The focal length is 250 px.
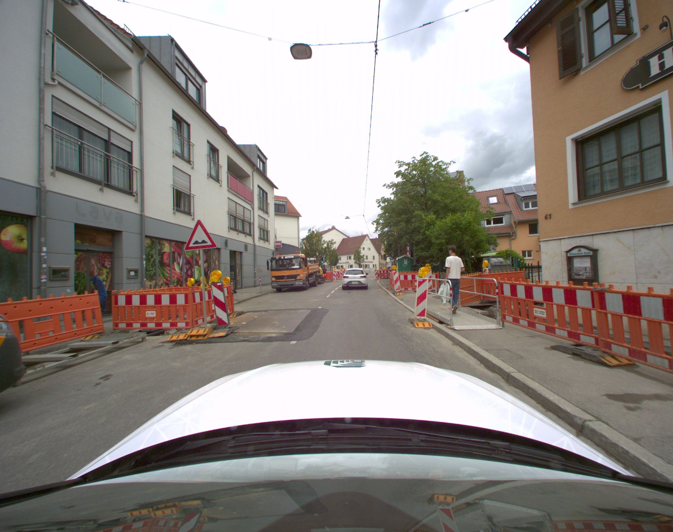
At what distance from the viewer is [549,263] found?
6.21 meters

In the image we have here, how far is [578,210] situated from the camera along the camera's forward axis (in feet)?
18.2

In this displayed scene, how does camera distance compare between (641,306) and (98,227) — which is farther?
(98,227)

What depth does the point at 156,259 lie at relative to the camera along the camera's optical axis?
438 inches

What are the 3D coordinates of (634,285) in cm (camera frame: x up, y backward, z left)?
(-39, -475, -553)

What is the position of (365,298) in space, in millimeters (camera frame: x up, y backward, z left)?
(-1602, -12091, -1169)

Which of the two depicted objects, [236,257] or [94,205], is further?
[236,257]

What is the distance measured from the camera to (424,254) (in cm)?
1521

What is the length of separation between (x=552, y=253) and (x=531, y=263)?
0.94m

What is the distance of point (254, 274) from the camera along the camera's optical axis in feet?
70.1

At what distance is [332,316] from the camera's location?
7800 mm

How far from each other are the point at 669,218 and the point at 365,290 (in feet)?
42.2

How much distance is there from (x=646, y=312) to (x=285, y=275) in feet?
51.6

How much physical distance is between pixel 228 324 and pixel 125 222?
712 cm

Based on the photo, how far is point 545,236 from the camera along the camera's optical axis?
20.5 feet

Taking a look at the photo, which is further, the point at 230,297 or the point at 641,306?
the point at 230,297

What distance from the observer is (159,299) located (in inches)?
251

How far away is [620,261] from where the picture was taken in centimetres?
493

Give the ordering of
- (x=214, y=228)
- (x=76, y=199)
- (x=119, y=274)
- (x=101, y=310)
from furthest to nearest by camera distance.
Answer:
(x=214, y=228) → (x=119, y=274) → (x=76, y=199) → (x=101, y=310)

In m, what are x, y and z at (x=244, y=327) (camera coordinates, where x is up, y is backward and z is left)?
(-1.59, -6.48, 2.48)

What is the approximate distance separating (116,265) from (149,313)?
138 inches

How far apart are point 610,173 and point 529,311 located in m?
3.61

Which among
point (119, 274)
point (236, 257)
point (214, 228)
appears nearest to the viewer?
point (119, 274)
